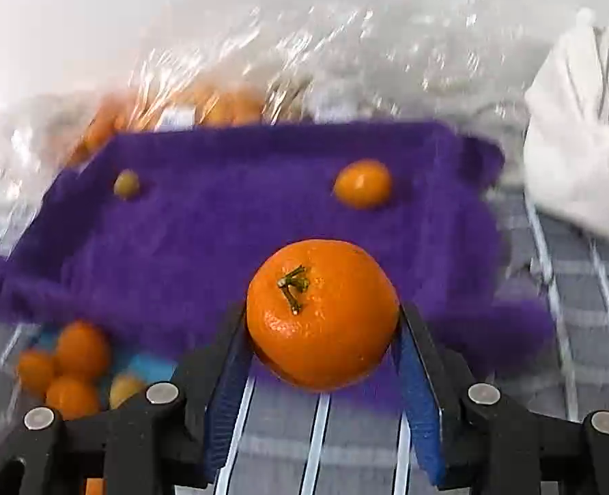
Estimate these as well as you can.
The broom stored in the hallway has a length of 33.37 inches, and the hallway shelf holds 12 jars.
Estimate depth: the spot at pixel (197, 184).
Approximately 36.7 centimeters
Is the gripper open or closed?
Closed around an orange fruit
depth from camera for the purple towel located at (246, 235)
Approximately 30.8 centimeters
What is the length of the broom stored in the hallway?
33.37 inches
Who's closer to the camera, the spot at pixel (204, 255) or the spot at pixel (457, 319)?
The spot at pixel (457, 319)
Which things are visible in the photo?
The photo shows orange fruits, a few small brownish round items, a purple cloth, clear plastic packaging, a white cloth, a grid-patterned surface and a black gripper with blue pads.
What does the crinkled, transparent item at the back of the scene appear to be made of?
It appears to be made of clear plastic.
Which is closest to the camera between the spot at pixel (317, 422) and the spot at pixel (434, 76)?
The spot at pixel (317, 422)
